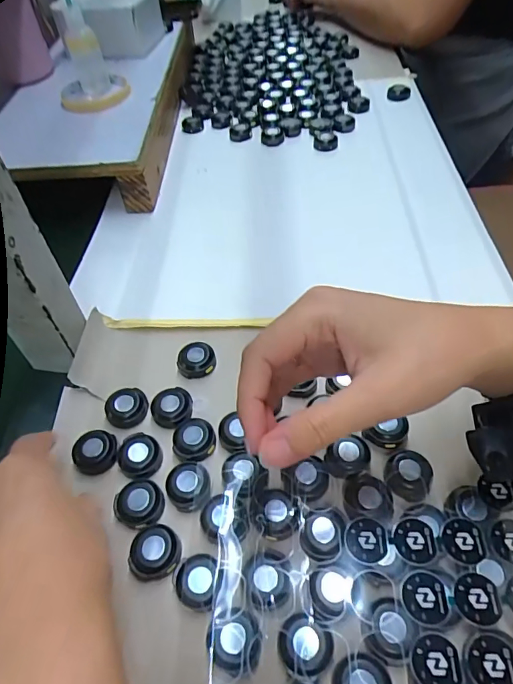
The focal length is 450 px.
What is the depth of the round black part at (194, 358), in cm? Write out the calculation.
Edges: (176, 361), (216, 361)
True size ~ 3.2 cm
Apparent size = 216 - 176 = 40 px
Depth = focal length * true size / apparent size = 450 * 3.2 / 40 = 36.0 cm
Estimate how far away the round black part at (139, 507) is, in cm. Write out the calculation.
Edges: (113, 503), (165, 503)
True size ~ 3.3 cm
Apparent size = 165 - 113 = 52 px
Depth = focal length * true size / apparent size = 450 * 3.3 / 52 = 28.6 cm
